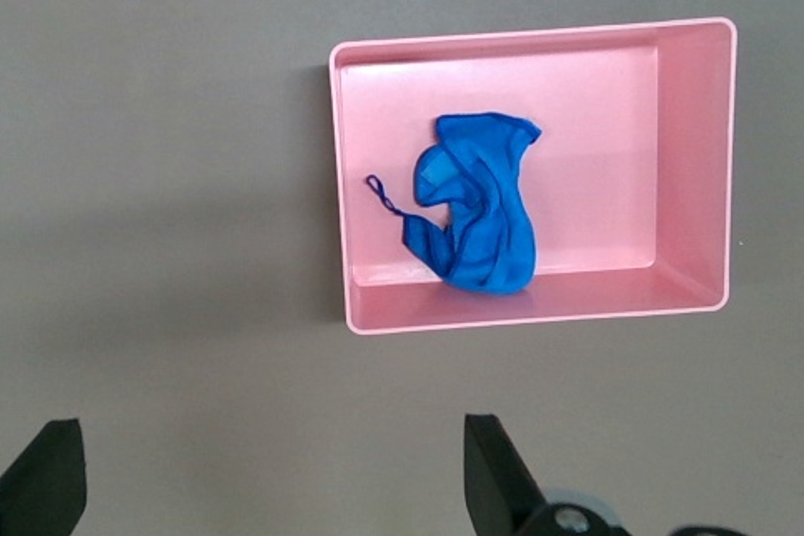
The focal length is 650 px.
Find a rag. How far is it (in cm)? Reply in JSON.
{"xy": [481, 217], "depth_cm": 59.5}
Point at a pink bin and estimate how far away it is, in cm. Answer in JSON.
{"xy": [686, 192], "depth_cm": 57.5}
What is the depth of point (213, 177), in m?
0.626
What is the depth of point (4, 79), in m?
0.614
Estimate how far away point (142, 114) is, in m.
0.617
